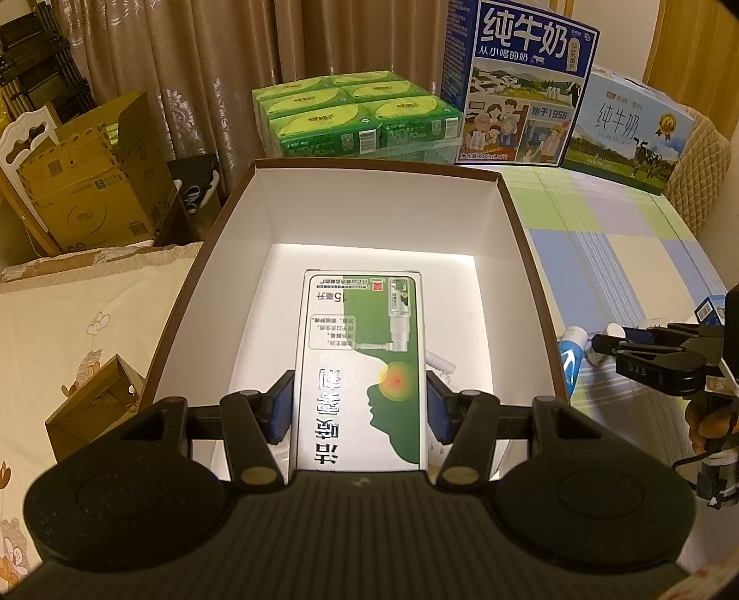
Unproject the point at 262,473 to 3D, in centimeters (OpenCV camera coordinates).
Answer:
(-2.0, 3.7, 6.1)

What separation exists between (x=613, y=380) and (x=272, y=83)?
1.44 metres

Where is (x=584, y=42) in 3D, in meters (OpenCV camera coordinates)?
(0.339, -0.378, 0.331)

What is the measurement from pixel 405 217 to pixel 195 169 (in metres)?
1.32

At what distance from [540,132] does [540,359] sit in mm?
449

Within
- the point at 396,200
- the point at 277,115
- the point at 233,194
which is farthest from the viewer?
the point at 277,115

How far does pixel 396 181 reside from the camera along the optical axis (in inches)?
12.66

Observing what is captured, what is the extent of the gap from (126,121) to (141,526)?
977 mm

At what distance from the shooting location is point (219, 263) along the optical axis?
263mm

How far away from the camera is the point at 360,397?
0.13 metres

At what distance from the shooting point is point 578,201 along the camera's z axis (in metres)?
0.47

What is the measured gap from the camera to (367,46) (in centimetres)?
112.0

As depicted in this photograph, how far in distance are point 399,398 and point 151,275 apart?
0.82 metres

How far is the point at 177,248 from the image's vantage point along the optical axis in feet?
2.59

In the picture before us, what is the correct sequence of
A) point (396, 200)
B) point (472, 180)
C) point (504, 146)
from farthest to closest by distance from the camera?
point (504, 146), point (396, 200), point (472, 180)

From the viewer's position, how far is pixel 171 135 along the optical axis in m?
1.31

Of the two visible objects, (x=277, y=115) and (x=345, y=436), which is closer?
(x=345, y=436)

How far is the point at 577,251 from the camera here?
0.40 meters

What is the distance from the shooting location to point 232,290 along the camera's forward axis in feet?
0.96

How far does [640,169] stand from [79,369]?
4.171ft

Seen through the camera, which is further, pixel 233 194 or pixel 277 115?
pixel 277 115

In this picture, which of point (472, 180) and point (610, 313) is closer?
point (472, 180)

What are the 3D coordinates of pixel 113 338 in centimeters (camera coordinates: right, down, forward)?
(-56.3, 10.4, 63.2)
